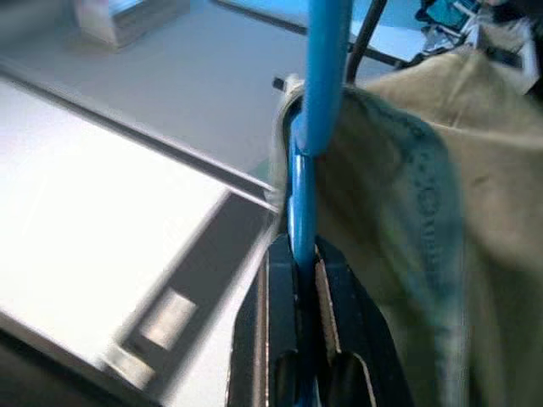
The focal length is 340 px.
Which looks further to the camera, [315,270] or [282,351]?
[315,270]

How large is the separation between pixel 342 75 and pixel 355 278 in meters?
0.05

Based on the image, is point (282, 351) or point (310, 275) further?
point (310, 275)

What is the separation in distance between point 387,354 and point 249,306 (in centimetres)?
3.0

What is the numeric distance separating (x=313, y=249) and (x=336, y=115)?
33 mm

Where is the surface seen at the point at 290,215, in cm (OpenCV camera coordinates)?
(0.5, 0.4, 9.1)

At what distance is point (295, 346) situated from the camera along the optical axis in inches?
2.53

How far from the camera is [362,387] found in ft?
0.20

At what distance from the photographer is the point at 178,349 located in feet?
2.74

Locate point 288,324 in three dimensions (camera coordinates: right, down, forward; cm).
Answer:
(0.4, 2.5, 6.8)

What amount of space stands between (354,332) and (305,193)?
3.5 centimetres

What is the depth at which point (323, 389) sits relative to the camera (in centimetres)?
7.0

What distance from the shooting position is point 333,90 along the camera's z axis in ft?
0.24

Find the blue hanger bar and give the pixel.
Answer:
[303, 182]

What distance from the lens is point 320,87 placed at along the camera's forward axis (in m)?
0.07

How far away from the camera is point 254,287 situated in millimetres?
82

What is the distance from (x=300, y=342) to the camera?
0.07m
